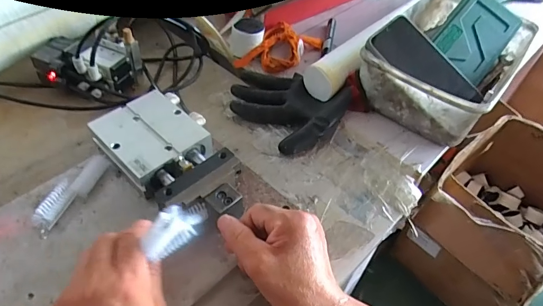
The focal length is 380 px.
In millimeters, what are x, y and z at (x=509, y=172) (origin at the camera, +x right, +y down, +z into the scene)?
(776, 65, 1229)

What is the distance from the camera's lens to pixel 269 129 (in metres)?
0.52

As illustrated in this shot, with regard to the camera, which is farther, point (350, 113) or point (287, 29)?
point (287, 29)

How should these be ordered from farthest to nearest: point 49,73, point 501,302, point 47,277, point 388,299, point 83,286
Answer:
point 388,299
point 501,302
point 49,73
point 47,277
point 83,286

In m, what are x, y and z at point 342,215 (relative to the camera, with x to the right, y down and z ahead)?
(0.081, 0.072, 0.430)

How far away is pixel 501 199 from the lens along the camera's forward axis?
1189mm

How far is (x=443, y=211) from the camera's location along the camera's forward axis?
3.122 feet

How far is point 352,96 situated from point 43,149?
40.7 cm

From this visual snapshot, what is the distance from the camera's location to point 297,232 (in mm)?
318

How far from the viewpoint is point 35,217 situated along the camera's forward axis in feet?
1.25

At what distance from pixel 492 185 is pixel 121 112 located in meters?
1.26

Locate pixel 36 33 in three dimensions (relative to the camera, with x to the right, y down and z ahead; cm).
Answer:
(-33.3, -16.9, 53.2)

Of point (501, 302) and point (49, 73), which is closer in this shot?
point (49, 73)

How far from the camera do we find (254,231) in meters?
0.35

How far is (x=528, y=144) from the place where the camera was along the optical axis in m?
1.13

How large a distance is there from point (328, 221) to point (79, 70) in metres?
0.38

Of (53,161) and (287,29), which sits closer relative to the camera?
(53,161)

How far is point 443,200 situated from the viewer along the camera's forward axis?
0.92 meters

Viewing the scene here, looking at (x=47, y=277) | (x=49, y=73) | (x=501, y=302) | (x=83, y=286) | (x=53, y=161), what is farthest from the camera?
(x=501, y=302)

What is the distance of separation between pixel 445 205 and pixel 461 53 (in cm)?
52.8

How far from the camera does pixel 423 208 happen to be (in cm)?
100.3

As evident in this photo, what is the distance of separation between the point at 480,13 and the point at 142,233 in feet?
1.78

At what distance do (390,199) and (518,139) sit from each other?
0.93 m
